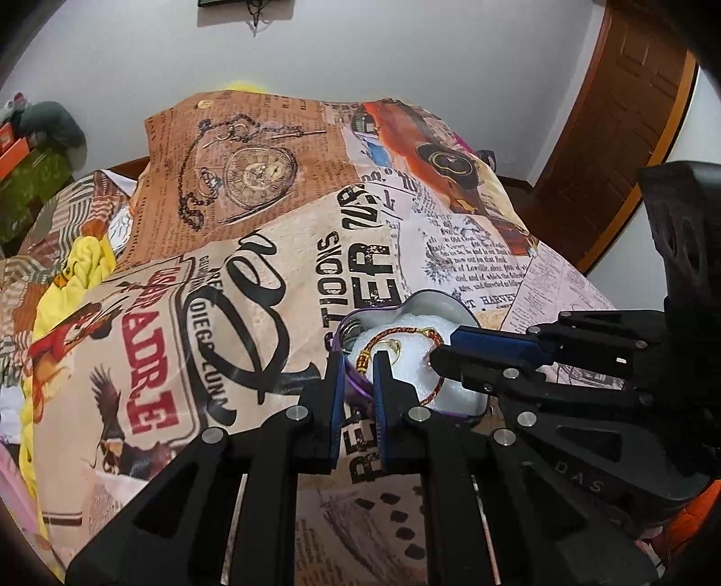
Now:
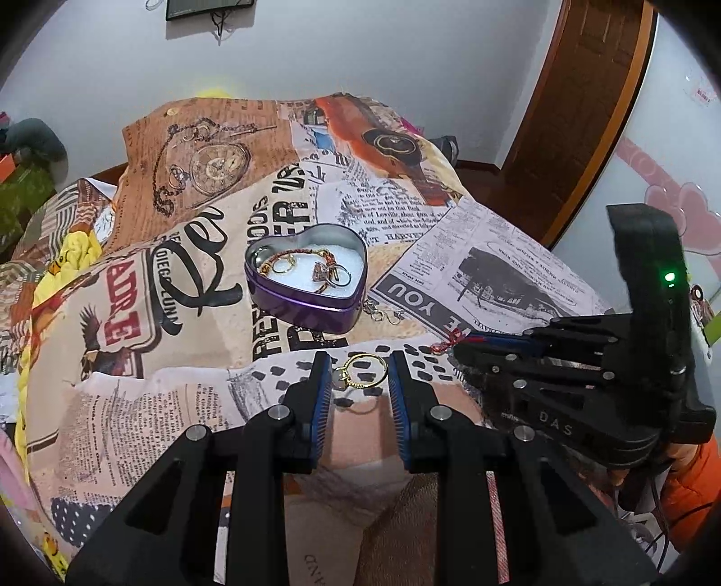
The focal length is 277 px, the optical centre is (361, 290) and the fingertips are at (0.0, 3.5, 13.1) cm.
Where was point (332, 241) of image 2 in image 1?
[432, 311]
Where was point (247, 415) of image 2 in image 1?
[358, 552]
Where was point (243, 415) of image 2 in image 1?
[353, 552]
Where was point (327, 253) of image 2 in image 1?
[434, 332]
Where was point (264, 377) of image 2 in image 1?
[373, 506]
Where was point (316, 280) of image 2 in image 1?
[427, 376]
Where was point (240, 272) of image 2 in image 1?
[315, 348]
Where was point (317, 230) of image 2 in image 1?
[419, 298]
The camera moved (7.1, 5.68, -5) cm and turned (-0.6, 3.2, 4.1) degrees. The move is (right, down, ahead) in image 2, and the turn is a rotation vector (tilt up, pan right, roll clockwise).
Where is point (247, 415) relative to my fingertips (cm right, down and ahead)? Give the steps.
Same point in image 1: (358, 552)
Lens distortion: too large to triangulate
Estimated depth ≈ 14.4 cm
Right of the camera ≈ -6.8 cm
Down from the camera ≈ 7.5 cm
Offset = (right, down, depth) - fingertips = (-6.8, 7.5, 14.4) - (0.0, 3.5, 13.1) = (-6.8, 4.0, 1.3) cm
Is that point where the fingertips would close? no
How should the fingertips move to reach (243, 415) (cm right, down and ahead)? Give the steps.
Same point in image 1: (353, 552)
Lens distortion: too large to triangulate
Estimated depth ≈ 14.4 cm
Right of the camera ≈ -7.1 cm
Down from the camera ≈ 7.5 cm
Offset = (right, down, depth) - fingertips = (-7.1, 7.5, 14.4) - (0.0, 3.5, 13.1) = (-7.1, 4.0, 1.3) cm
Is that point where the fingertips would close? no
